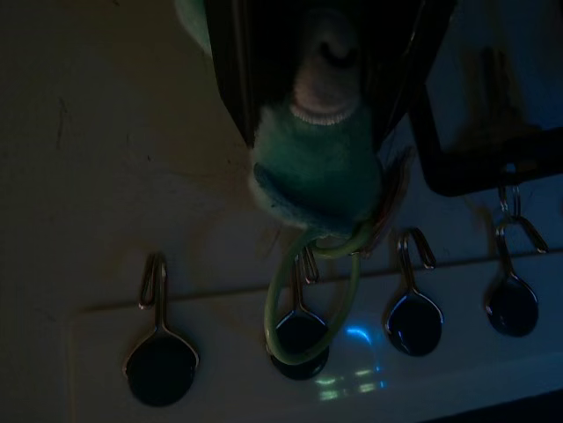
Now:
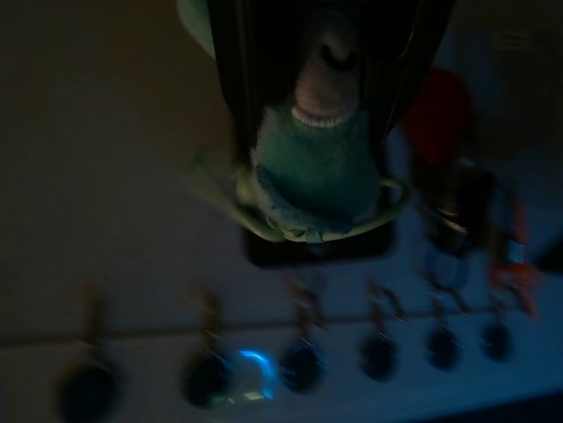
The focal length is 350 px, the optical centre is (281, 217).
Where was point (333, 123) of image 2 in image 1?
on the gripper
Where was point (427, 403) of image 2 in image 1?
out of view
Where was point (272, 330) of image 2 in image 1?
[477, 266]
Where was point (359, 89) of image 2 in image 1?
on the gripper
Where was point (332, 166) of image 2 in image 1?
on the gripper
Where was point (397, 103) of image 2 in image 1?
on the gripper
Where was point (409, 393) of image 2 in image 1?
out of view
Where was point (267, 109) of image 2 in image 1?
on the gripper
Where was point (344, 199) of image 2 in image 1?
on the gripper
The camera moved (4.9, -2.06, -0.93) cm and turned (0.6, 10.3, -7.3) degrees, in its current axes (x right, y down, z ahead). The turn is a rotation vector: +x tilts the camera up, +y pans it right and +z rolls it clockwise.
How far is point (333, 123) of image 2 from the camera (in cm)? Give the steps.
Same point in image 1: it moves with the camera, so can't triangulate
Estimated depth ≈ 6.7 cm
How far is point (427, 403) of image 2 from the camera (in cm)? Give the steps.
Same point in image 1: out of view, so can't triangulate
Estimated depth ≈ 17.4 cm
